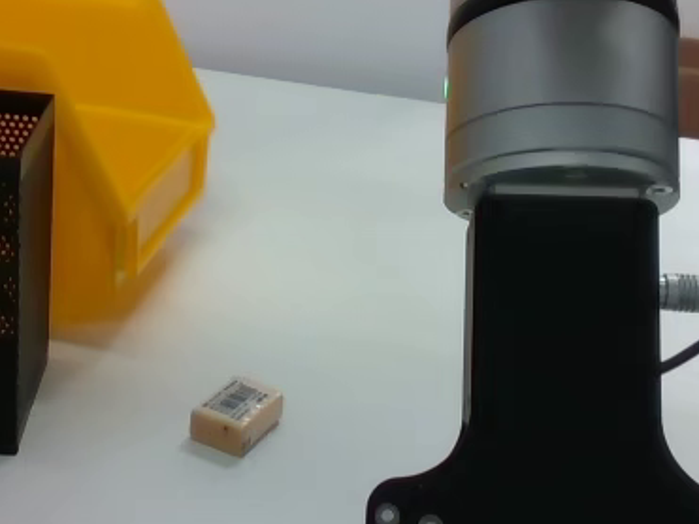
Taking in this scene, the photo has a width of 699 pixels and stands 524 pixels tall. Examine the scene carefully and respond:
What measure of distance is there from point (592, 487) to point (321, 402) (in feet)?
0.685

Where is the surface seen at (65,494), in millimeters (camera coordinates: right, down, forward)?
(-93, 77, 371)

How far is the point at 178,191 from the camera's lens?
52.6 centimetres

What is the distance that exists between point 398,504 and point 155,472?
158 mm

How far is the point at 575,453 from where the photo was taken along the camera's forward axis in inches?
9.87

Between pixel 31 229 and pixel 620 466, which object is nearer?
pixel 620 466

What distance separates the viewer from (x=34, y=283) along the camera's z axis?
0.390 m

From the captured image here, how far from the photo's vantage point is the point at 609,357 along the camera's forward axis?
0.253m

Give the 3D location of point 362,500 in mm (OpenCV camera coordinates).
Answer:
(4, 81, 391)

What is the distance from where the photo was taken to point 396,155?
0.746 m

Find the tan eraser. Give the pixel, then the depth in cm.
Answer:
[232,415], 40.7 cm

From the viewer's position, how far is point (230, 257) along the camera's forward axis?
568 mm

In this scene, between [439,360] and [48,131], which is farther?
[439,360]

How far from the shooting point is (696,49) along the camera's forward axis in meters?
2.918

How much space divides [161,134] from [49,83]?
0.138 m

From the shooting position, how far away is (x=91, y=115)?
0.557 m

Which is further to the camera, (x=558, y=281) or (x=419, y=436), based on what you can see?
(x=419, y=436)

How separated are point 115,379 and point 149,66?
0.575 ft
